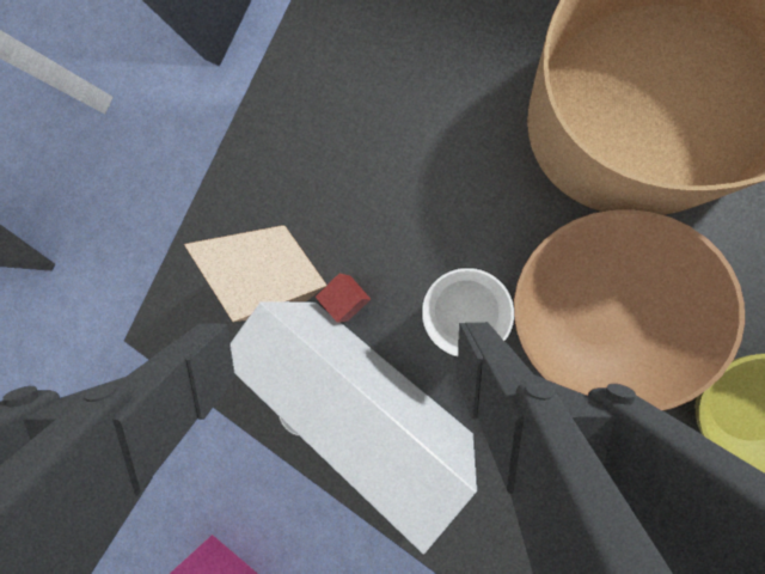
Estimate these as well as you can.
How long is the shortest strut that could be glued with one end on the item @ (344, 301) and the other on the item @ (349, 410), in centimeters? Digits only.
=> 0.7
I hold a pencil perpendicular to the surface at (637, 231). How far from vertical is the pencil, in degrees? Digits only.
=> 58
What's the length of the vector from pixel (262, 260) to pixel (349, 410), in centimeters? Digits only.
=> 17.7
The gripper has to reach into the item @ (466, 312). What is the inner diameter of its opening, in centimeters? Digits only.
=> 6.4
